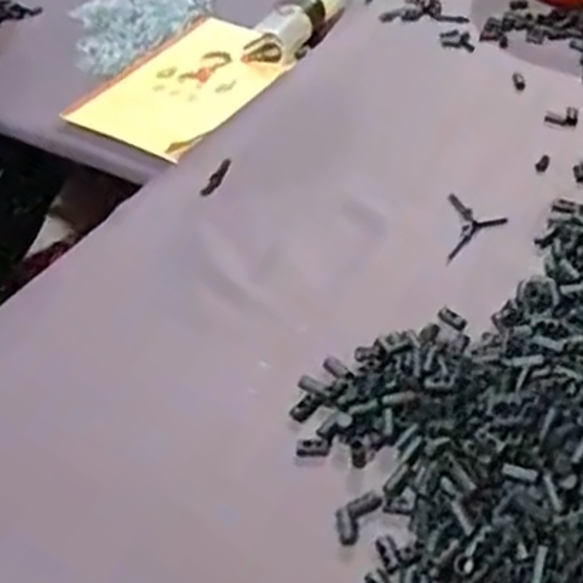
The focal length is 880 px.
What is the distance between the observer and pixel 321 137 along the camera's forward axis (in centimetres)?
76.1

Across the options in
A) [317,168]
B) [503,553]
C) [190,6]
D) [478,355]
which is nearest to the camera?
[503,553]

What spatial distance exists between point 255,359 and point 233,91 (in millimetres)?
357

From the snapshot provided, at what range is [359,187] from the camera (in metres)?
0.705

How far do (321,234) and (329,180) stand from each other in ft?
0.249

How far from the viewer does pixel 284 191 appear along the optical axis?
703mm

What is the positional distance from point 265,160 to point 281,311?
0.600 feet

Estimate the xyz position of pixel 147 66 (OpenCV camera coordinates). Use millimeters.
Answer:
(-148, -232, 905)

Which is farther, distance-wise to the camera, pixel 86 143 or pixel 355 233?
pixel 86 143

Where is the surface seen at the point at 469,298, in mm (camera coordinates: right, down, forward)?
(122, 5, 599)

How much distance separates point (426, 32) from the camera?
34.27 inches

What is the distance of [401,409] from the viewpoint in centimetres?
52.7

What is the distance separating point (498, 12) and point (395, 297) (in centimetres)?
43.1

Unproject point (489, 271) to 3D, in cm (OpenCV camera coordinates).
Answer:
(14.0, -1.4, 61.5)

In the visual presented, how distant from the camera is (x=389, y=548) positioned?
0.478 metres

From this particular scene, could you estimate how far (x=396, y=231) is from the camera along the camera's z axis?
0.656 m

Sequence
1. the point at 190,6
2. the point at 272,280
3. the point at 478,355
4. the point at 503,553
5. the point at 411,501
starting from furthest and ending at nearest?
the point at 190,6, the point at 272,280, the point at 478,355, the point at 411,501, the point at 503,553

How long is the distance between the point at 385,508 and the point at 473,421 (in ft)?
0.226

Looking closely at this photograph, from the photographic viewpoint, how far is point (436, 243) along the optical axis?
64.2 cm

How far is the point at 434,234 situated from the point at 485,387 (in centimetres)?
16.2

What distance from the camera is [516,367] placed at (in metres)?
0.529

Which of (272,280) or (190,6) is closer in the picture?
(272,280)

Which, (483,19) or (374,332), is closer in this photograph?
(374,332)
